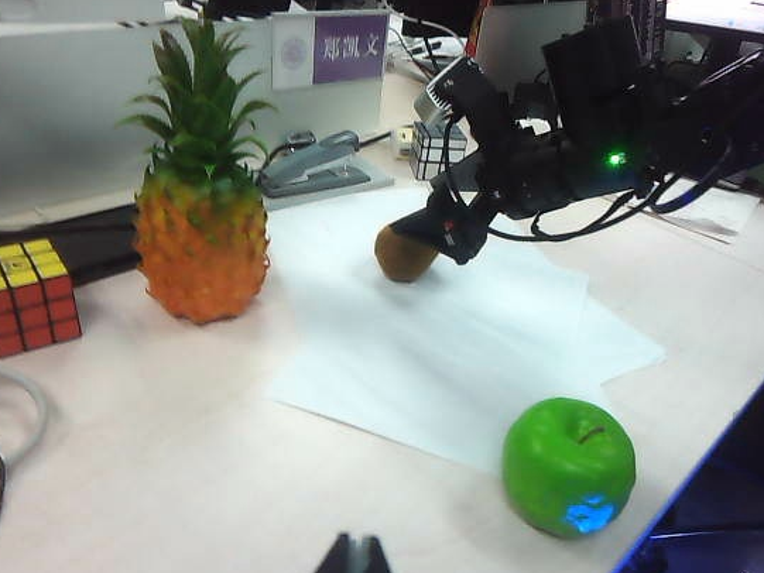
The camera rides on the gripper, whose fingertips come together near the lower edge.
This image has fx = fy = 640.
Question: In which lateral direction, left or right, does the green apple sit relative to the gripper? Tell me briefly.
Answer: Right for the green apple.

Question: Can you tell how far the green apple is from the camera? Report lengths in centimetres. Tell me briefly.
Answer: Looks like 36.3 cm.

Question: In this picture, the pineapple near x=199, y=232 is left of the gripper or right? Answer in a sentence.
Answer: It's left for the pineapple.

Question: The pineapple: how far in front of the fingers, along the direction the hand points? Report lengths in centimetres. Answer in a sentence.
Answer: The pineapple is 36.4 cm ahead.

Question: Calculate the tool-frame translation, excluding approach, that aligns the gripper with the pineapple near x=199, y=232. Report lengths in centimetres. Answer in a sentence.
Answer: It's 15.5 cm left and 11.1 cm down in the gripper's frame.

